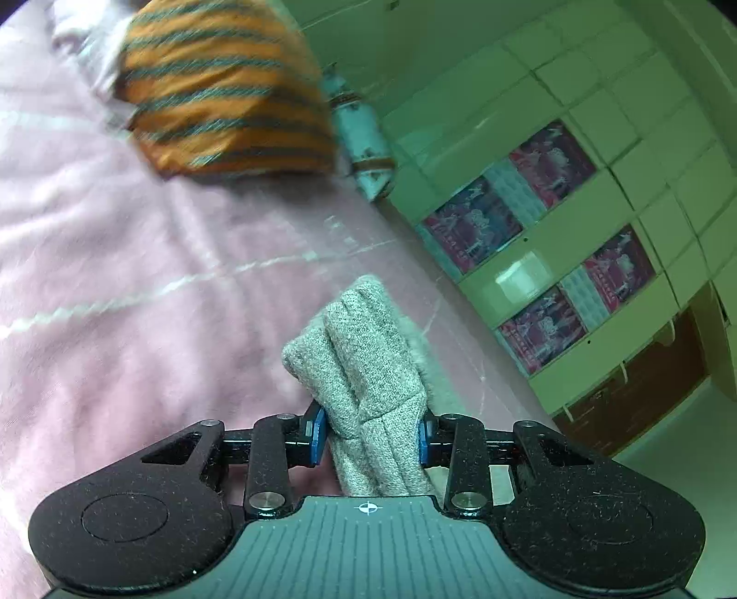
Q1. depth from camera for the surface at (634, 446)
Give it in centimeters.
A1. 242

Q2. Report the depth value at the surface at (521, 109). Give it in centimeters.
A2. 157

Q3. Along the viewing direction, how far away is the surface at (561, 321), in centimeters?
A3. 187

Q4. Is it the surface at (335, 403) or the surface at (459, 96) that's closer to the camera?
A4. surface at (335, 403)

